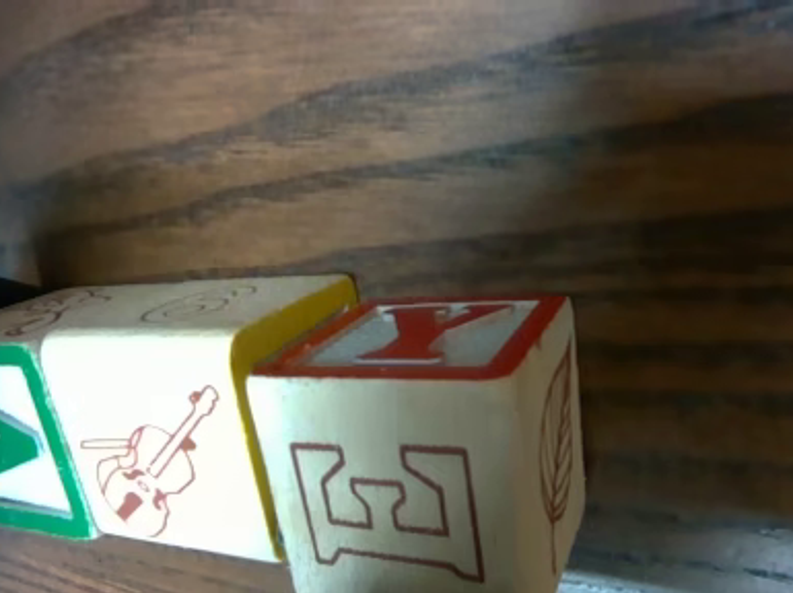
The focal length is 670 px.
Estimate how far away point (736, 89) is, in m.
0.070
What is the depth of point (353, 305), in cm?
9.4
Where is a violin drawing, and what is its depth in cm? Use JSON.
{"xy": [147, 474], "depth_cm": 8.4}
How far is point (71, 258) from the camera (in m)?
0.118
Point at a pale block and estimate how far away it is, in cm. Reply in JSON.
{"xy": [417, 408], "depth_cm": 6.4}
